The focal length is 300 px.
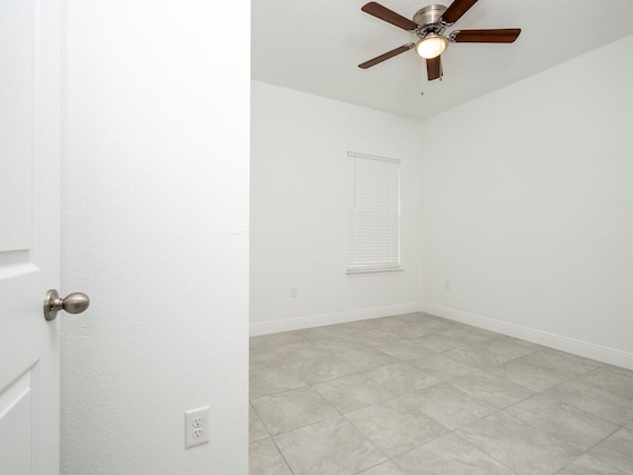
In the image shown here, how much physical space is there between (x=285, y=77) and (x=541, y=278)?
3516 millimetres

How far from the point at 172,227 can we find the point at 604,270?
3505mm

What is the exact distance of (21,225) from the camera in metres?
0.60

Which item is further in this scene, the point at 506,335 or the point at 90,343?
the point at 506,335

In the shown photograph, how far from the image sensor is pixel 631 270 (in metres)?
2.44

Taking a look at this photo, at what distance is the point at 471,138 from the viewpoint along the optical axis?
12.4ft

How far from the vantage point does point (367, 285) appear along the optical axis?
4073mm

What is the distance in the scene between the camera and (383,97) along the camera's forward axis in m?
3.71

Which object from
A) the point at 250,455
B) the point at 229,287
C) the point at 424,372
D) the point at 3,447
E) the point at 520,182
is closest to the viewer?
the point at 3,447

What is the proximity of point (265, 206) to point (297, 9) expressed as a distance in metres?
1.88

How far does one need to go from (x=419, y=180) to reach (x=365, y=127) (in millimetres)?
1195

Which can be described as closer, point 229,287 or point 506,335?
point 229,287

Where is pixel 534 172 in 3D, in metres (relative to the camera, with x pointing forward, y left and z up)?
(3.12, -2.37, 0.70)

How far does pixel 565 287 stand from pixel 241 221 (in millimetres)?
3320

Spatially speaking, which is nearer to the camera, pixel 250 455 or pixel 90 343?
pixel 90 343

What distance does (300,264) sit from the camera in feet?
12.1

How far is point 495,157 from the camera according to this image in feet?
11.4

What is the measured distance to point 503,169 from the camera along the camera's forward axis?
3408 millimetres

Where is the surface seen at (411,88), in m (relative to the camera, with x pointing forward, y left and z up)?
(3.46, -1.12, 1.76)

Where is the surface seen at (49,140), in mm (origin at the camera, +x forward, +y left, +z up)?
(706, 606, 221)

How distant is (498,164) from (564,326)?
1.88 m

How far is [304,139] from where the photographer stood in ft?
12.1

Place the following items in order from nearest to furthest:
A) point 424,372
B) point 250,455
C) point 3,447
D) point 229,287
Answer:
point 3,447 → point 229,287 → point 250,455 → point 424,372
